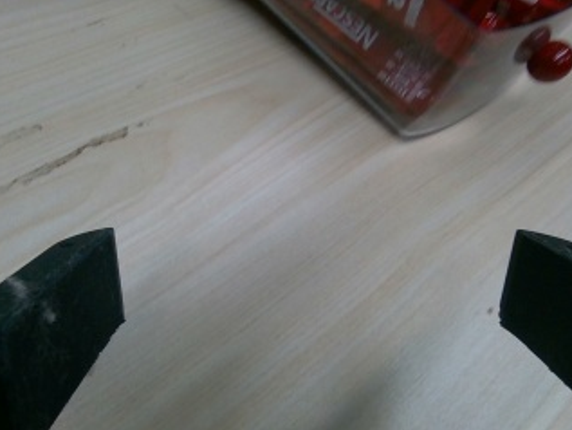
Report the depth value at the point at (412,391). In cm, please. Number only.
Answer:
12.5
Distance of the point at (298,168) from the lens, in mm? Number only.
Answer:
167
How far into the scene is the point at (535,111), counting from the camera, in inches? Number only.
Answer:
7.8
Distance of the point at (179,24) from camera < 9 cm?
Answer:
Nope.
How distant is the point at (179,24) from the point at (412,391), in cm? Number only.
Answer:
20.8
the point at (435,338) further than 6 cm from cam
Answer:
Yep.
